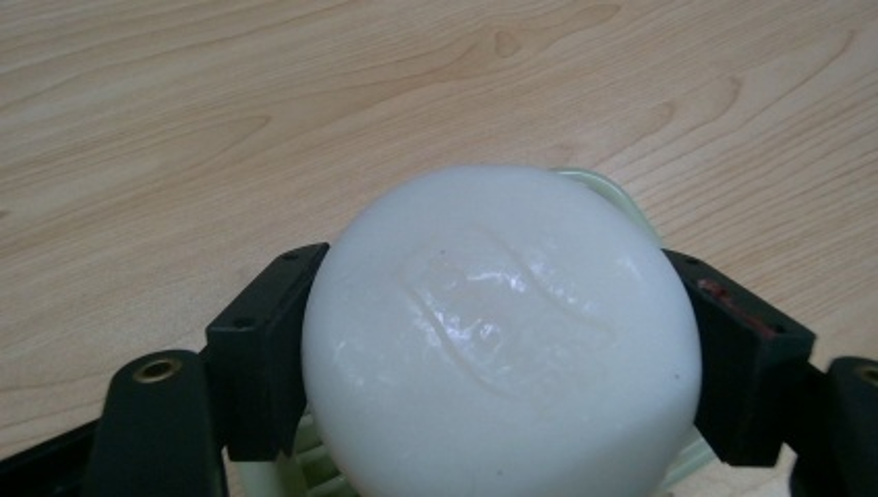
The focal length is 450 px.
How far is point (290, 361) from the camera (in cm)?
7.3
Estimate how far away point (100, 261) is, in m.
0.153
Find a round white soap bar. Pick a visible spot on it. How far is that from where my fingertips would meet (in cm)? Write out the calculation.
Where the fingertips would meet: at (477, 278), depth: about 11.4 cm
Round white soap bar: at (502, 357), depth: about 6.5 cm
Forward = object depth - fingertip depth = 6.5 - 11.4 = -4.9 cm
Right of the fingertips: about -0.1 cm
Down from the fingertips: about 0.8 cm
Total distance = sqrt(forward^2 + right^2 + down^2) = sqrt((-4.9)^2 + (-0.1)^2 + 0.8^2) = 5.0 cm
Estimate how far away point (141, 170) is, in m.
0.167
